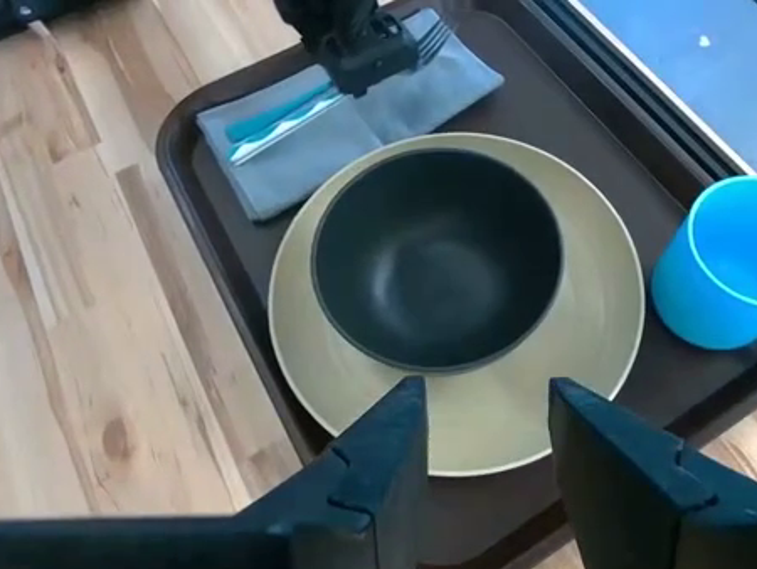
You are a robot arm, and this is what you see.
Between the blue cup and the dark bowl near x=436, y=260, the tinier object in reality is the blue cup.
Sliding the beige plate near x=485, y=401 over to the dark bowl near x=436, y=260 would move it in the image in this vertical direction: up.
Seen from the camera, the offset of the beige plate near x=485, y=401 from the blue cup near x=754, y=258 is 18.2 cm to the left, 9.6 cm down and 0.2 cm back.
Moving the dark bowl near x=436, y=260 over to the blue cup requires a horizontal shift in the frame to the right.
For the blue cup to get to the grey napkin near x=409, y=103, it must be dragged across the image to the left.
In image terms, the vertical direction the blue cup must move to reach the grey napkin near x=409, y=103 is up.
